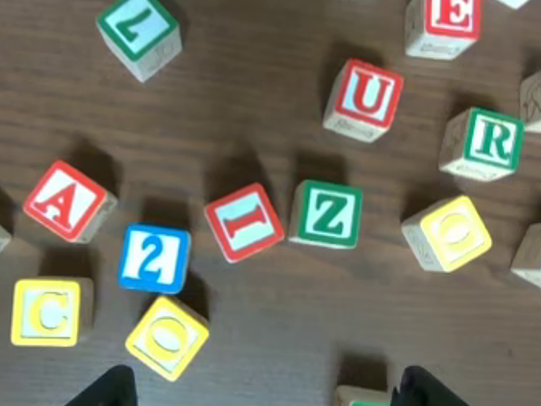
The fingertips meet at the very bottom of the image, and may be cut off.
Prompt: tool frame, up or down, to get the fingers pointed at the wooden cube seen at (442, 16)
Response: In gripper coordinates, pointing straight at the wooden cube seen at (442, 16) requires the gripper to move up.

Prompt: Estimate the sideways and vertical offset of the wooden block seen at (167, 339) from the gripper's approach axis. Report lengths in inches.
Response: The in-plane displacement from the gripper axis to the wooden block seen at (167, 339) amounts to 1.7 in to the left and 3.5 in down.

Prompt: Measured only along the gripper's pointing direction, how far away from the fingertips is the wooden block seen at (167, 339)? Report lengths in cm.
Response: Depth-wise, along the approach, the wooden block seen at (167, 339) lies in front of the fingers by 12.3 cm.

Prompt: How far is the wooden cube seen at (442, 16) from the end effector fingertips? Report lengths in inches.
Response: Measured at the fingertips, my distance to the wooden cube seen at (442, 16) is 9.5 in.

